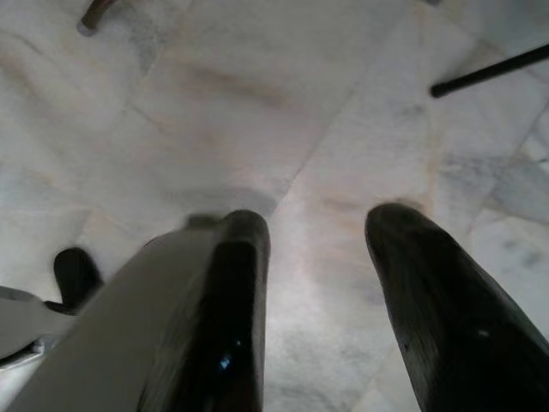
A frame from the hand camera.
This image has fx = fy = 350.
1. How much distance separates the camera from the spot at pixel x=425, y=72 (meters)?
0.644 meters
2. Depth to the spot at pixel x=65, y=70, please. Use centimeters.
61.2 centimeters
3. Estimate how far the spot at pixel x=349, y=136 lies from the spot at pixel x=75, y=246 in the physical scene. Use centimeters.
53.3 centimeters
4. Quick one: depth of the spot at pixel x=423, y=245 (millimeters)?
73 millimeters
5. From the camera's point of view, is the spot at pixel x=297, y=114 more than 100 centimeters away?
no
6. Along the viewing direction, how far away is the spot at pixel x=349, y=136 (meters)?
0.638 meters
